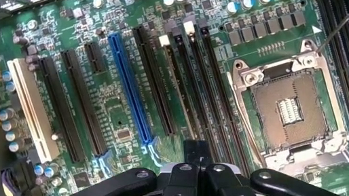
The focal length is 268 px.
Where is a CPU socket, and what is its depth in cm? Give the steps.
Pixel: (289, 107)
Endpoints: (275, 61), (306, 167)
Apparent size = sqrt((306 - 275)**2 + (167 - 61)**2) = 110 px
Actual size ~ 8.5 cm
Distance = focal length * actual size / apparent size = 268 * 8.5 / 110 = 20.7 cm
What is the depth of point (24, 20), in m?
0.221
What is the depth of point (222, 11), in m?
0.212
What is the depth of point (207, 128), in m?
0.214
